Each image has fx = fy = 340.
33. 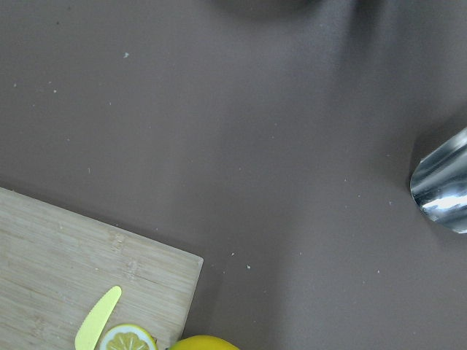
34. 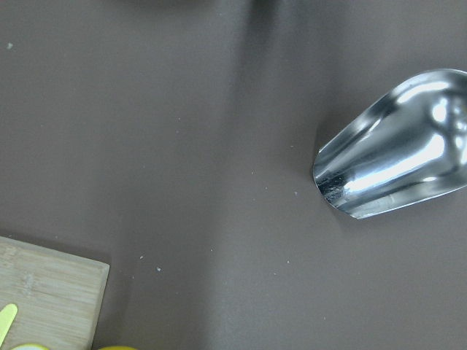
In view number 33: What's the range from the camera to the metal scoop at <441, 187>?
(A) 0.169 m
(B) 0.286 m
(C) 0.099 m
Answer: (B)
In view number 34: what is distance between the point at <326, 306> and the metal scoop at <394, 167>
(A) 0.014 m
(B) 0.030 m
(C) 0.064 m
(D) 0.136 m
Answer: (D)
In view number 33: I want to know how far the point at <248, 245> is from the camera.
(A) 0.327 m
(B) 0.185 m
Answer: (A)
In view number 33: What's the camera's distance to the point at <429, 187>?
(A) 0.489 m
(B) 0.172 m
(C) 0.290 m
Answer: (C)
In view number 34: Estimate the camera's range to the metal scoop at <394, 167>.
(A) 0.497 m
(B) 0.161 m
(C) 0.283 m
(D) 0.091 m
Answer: (C)
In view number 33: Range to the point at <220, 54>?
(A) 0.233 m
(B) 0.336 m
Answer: (B)
